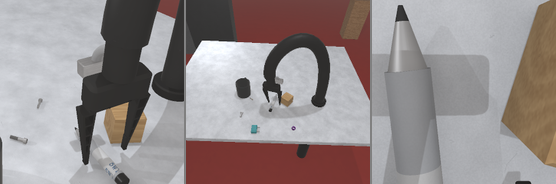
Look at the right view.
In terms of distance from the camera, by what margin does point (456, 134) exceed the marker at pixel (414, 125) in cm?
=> 2.2 centimeters
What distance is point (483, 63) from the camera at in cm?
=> 12.9 centimeters
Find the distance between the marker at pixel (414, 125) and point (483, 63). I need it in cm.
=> 4.2 centimeters
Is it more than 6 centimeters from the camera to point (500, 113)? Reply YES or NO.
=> YES
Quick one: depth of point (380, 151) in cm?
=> 13.0 centimeters
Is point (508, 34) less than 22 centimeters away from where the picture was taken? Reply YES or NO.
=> YES
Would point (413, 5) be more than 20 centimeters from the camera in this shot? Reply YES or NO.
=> NO
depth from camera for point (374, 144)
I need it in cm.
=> 12.9 centimeters
